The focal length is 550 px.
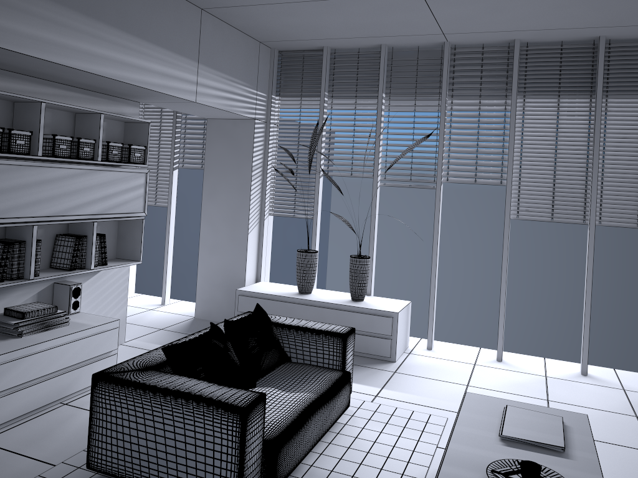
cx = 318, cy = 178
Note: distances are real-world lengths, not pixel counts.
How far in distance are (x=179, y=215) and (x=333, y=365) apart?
9.66 metres

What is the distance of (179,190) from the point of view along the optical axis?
42.0 ft

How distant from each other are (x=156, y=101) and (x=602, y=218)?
418cm

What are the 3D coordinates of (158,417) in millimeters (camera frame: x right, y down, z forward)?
(-760, 1139, 2603)

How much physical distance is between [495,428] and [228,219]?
3.81 m

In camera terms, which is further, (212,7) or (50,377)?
(212,7)

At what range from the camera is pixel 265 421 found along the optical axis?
286 cm

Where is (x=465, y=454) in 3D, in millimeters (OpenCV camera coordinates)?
(659, 1247, 2479)

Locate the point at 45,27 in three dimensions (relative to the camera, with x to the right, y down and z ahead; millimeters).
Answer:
(-1664, -920, 3345)

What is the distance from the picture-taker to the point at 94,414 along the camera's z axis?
274cm

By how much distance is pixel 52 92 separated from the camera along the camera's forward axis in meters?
4.15

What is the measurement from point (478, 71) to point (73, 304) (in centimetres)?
422

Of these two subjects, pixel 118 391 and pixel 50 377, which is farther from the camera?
pixel 50 377

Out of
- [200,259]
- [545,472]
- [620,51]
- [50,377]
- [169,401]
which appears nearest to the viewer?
[545,472]

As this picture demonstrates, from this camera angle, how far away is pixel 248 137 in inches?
233

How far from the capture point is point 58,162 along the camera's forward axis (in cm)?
389

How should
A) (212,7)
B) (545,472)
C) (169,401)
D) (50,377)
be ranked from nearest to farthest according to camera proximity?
(545,472), (169,401), (50,377), (212,7)

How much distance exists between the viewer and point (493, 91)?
539cm

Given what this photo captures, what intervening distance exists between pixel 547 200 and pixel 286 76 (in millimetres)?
3032

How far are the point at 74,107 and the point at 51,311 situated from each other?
1453mm

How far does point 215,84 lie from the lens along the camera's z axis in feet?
16.8

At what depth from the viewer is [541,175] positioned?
522 centimetres

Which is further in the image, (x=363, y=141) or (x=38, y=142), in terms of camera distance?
(x=363, y=141)
